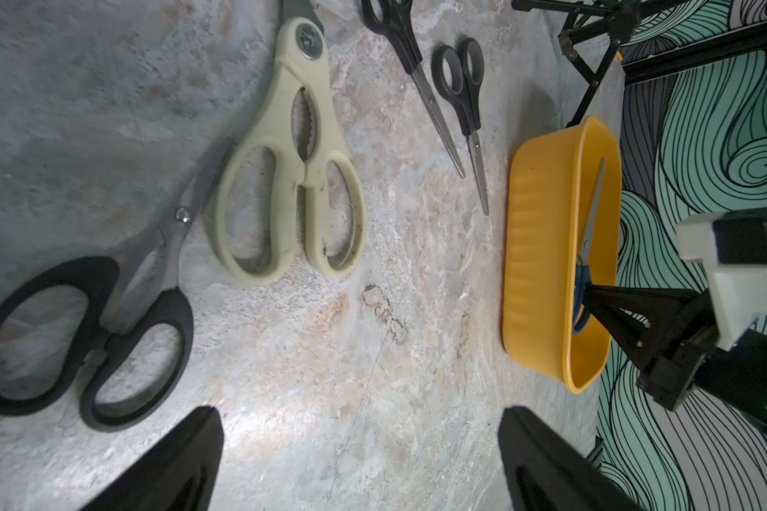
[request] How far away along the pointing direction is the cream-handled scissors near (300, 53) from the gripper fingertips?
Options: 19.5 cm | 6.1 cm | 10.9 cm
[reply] 10.9 cm
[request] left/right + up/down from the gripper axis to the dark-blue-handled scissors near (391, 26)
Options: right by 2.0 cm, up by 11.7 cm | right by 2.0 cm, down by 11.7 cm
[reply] right by 2.0 cm, up by 11.7 cm
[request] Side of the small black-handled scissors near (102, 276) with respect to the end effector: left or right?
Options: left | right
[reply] left
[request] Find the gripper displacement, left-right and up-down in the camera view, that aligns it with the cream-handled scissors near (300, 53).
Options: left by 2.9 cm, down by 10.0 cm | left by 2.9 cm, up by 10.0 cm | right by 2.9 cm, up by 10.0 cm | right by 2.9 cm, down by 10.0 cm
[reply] left by 2.9 cm, up by 10.0 cm
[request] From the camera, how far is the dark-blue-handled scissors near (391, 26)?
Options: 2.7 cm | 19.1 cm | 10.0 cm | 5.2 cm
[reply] 19.1 cm
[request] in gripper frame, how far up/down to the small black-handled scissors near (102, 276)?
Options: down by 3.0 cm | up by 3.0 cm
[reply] up by 3.0 cm
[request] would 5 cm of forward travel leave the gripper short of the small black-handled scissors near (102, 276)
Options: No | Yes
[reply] No
